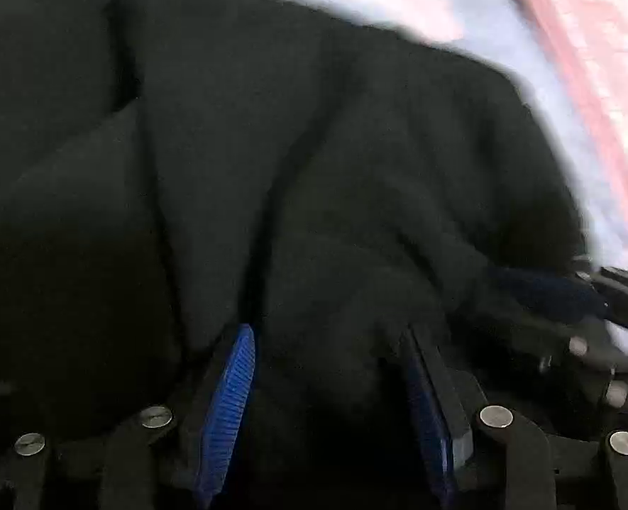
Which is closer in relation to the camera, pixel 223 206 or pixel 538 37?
pixel 223 206

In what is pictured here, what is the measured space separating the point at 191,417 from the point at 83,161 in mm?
122

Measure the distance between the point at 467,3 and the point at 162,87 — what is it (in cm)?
49.4

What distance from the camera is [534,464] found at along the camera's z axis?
6.5 centimetres

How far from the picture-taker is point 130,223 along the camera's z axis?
16.0 centimetres

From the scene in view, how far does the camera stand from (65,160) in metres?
0.156

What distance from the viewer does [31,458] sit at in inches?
2.63

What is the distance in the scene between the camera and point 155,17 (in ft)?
0.600

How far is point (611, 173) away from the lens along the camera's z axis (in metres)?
0.534

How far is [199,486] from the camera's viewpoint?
69 mm

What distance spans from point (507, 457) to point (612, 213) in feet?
1.961

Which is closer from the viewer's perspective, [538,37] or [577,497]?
[577,497]

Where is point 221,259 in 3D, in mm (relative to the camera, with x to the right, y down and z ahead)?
(-35, 2, 162)

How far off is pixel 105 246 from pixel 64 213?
0.072ft

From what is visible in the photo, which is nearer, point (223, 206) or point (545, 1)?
point (223, 206)

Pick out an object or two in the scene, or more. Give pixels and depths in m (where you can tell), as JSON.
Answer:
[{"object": "large black garment", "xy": [270, 159]}, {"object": "pink pillow", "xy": [610, 67], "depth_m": 0.534}]

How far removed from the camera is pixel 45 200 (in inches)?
5.88

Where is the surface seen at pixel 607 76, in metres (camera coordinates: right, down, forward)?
(0.462, -0.273, 0.536)
